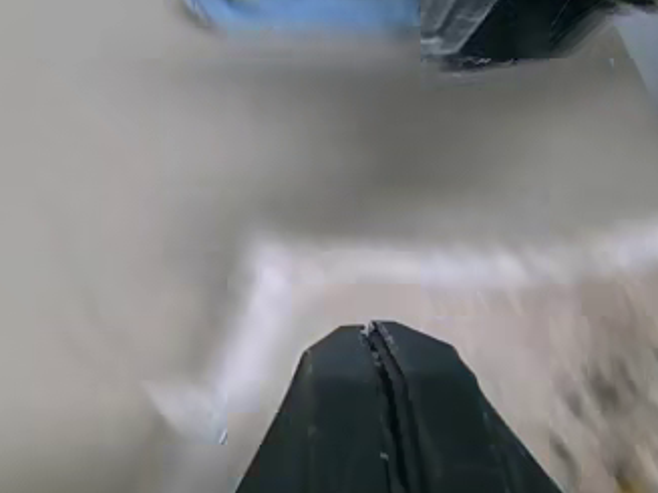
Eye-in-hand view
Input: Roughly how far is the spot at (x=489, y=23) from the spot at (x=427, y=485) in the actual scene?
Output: approximately 9.1 cm
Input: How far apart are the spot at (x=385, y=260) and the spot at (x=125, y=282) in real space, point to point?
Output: approximately 8.9 cm
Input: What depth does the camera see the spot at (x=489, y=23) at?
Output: approximately 13.4 cm
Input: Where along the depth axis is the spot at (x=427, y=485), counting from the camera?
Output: approximately 6.6 cm
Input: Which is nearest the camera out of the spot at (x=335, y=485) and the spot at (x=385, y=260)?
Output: the spot at (x=335, y=485)
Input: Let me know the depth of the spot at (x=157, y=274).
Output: approximately 27.2 cm
